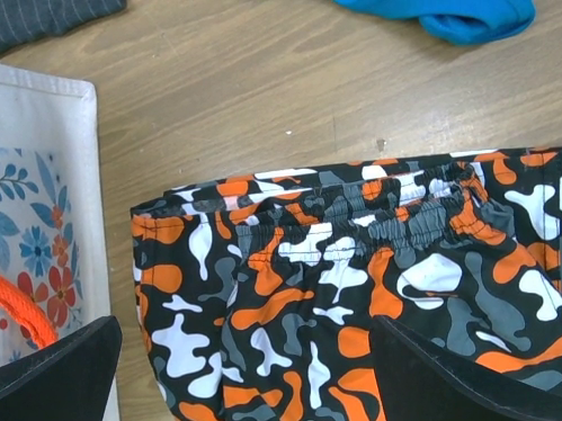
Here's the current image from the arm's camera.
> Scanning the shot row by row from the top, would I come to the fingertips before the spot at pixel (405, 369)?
yes
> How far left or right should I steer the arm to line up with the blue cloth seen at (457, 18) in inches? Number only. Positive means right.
+5.0
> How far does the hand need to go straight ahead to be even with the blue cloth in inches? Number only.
7.9
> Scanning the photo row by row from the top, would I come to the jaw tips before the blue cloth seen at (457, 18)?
no
